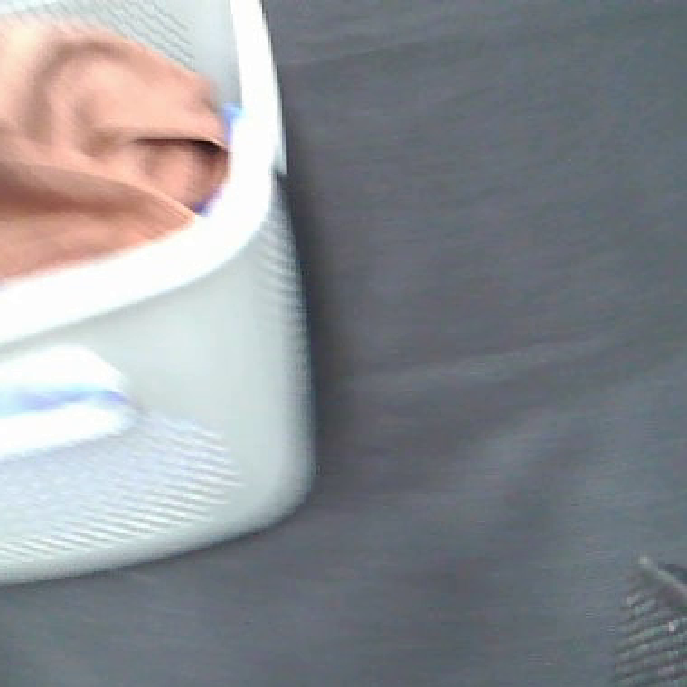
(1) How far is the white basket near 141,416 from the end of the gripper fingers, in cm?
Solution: 23.9 centimetres in a straight line.
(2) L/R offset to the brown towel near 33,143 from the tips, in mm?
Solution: Something like 125 millimetres left.
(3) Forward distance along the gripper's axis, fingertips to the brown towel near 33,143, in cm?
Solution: Roughly 42.8 centimetres.
